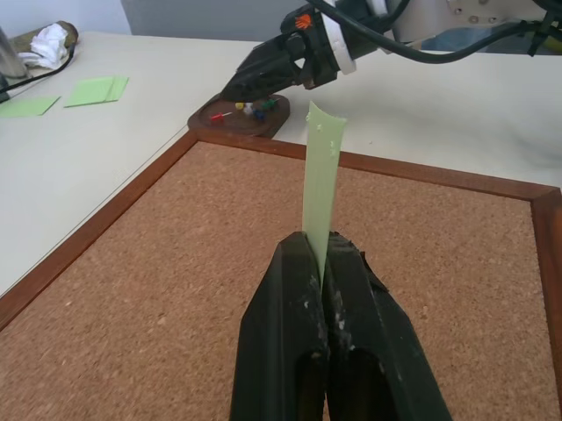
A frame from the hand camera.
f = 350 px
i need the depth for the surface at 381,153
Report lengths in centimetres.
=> It's about 29.5 centimetres away.
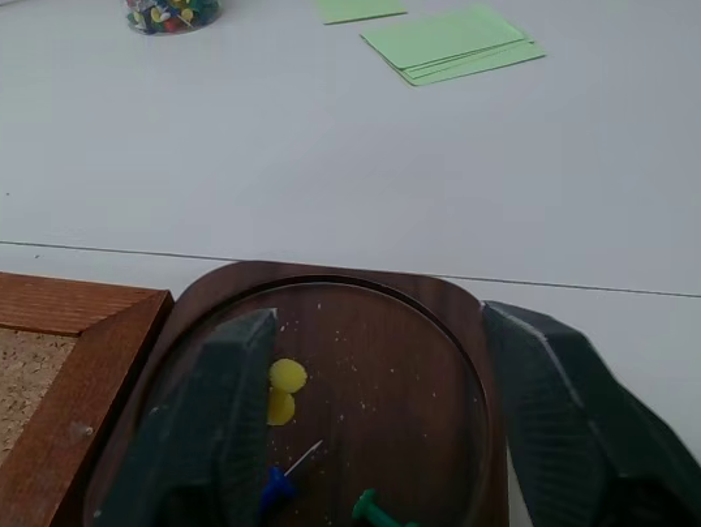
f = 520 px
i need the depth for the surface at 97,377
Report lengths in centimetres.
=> It's about 13.1 centimetres away.
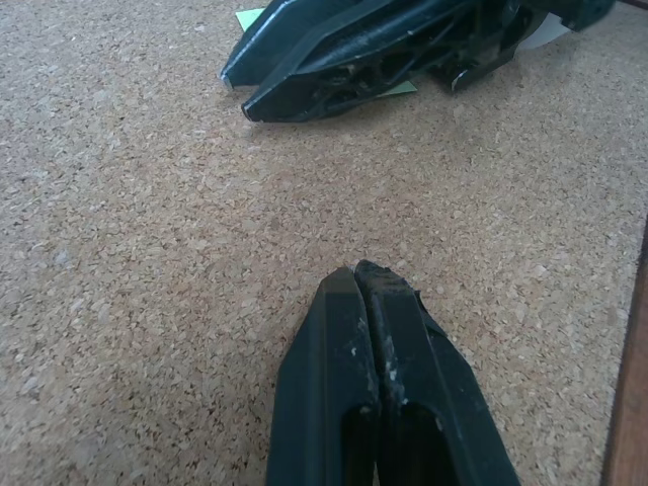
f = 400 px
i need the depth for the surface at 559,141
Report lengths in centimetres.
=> It's about 14.4 centimetres away.
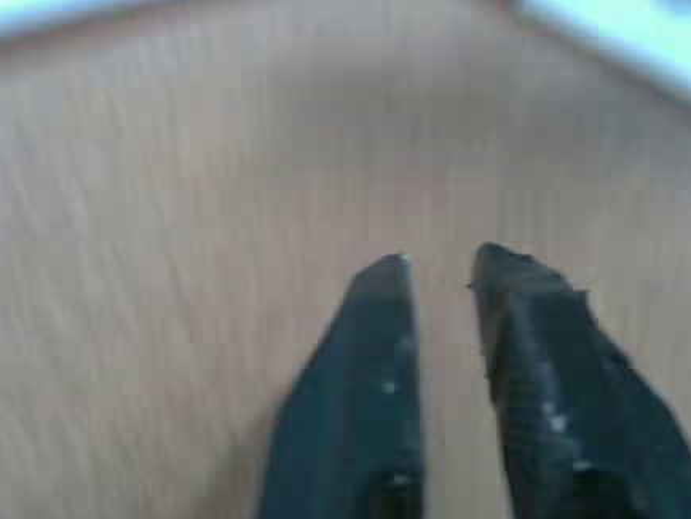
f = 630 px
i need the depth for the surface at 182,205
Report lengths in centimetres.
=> It's about 16.3 centimetres away.
